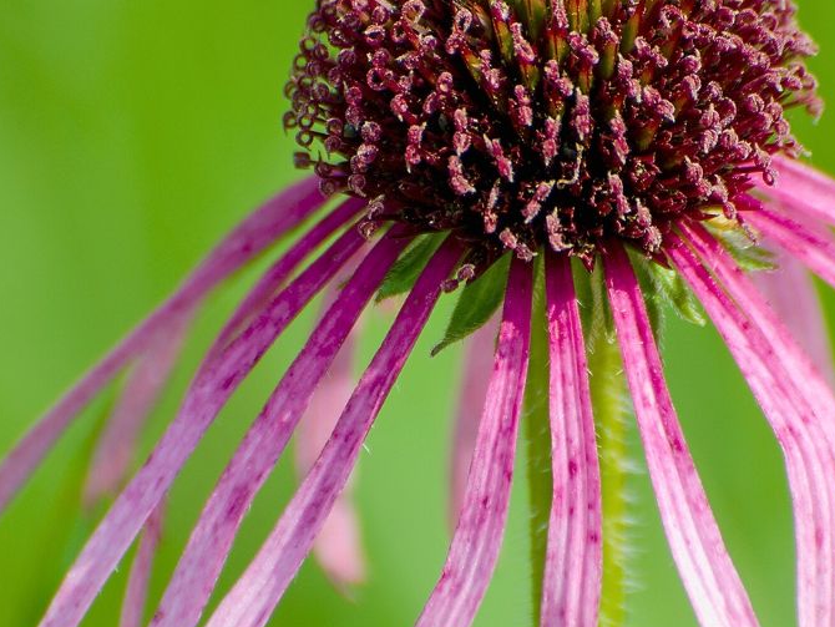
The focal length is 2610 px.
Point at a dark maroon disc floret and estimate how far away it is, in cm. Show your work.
Location: (550, 56)
Opposite edges: (292, 75), (808, 38)
Size in pixels = sqrt((808 - 292)**2 + (75 - 38)**2) = 517 px
Physical size ~ 2.8 cm
Depth = focal length * physical size / size in pixels = 2610 * 2.8 / 517 = 14.1 cm
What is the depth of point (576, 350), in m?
0.133
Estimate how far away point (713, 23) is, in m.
0.143
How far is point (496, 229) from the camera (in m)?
0.133
